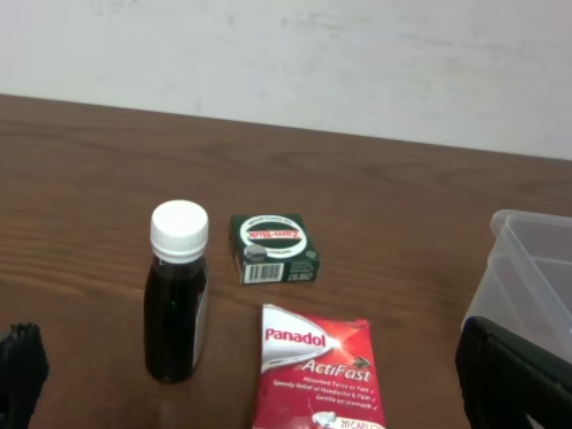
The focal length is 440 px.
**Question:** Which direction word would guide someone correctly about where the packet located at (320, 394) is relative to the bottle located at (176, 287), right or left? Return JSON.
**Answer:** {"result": "right"}

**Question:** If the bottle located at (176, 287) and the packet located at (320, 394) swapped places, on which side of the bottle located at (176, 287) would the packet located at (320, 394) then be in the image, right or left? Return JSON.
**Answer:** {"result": "left"}

